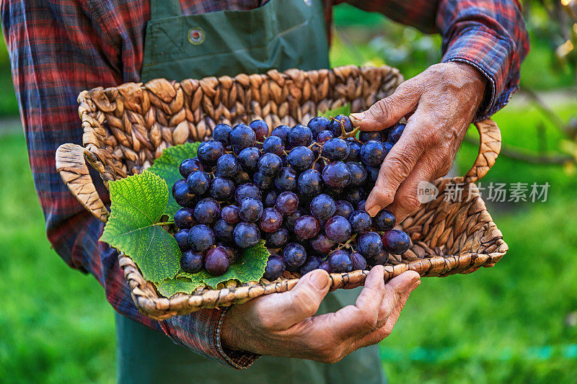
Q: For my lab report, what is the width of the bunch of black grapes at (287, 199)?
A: Roughly 164 millimeters.
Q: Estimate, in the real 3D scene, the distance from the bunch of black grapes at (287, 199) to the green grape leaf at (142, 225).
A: Roughly 125 millimeters.
